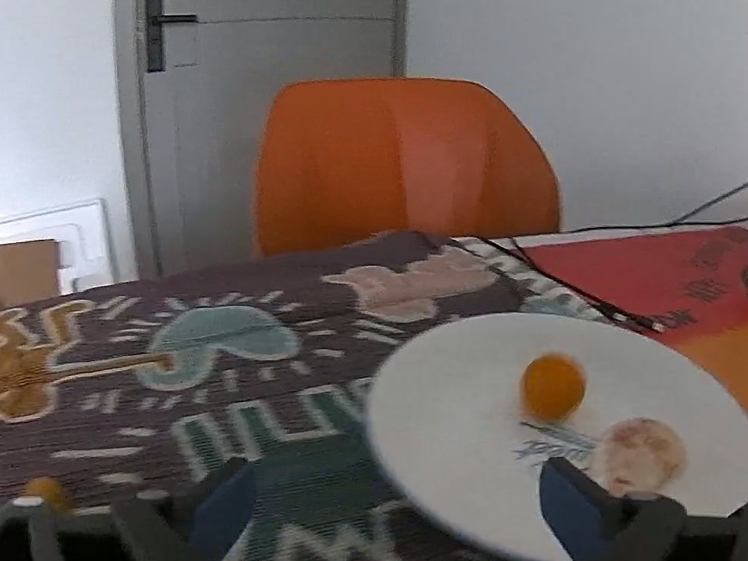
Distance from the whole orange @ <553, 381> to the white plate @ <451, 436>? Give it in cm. 6.3
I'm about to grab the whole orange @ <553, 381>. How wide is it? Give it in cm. 3.6
